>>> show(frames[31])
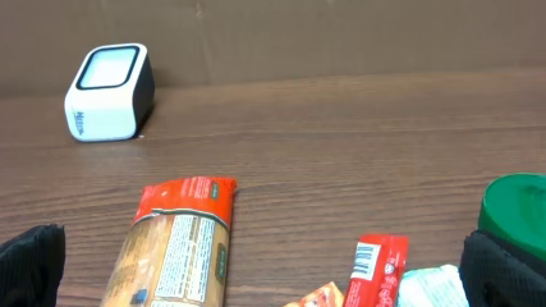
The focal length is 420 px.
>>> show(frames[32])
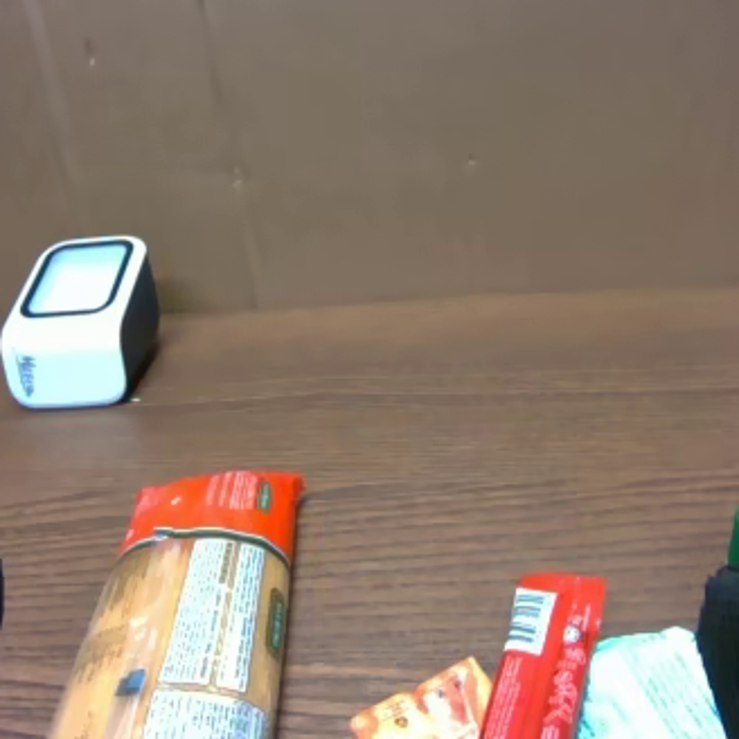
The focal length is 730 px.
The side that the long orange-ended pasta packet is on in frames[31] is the left.
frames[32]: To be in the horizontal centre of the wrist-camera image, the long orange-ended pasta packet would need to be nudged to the right.
